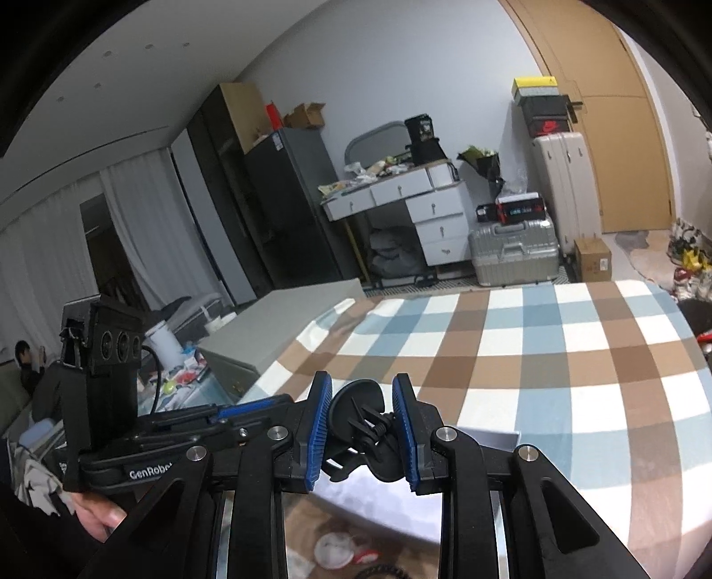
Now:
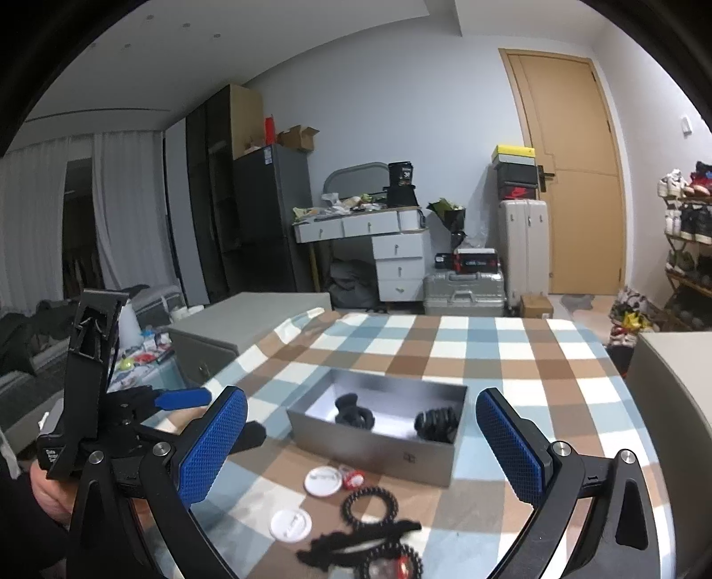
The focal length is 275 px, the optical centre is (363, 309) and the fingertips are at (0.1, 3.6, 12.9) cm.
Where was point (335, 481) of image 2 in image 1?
[347, 553]
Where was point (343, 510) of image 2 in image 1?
out of view
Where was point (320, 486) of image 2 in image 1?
[332, 555]
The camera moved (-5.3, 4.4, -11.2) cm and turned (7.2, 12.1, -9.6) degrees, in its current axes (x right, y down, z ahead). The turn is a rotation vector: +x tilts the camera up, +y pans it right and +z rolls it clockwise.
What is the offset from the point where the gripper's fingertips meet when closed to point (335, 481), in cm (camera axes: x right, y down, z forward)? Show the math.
In image 1: (347, 553)
Lens distortion: too large to triangulate
Depth ≈ 24.5 cm
Right of the camera ≈ -2.9 cm
Down from the camera ≈ 17.9 cm
Offset = (right, down, depth) − fingertips = (-2.9, 17.9, 24.5) − (0.1, 3.6, 12.9) = (-3.0, 14.3, 11.6) cm
Between the fingers? no
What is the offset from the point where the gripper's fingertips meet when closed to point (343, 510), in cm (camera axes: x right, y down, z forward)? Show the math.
In image 1: out of view, so can't triangulate
Depth ≈ 20.6 cm
Right of the camera ≈ -1.8 cm
Down from the camera ≈ 18.7 cm
Offset = (right, down, depth) − fingertips = (-1.8, 18.7, 20.6) − (0.1, 3.6, 12.9) = (-1.9, 15.1, 7.7) cm
Between the fingers? no
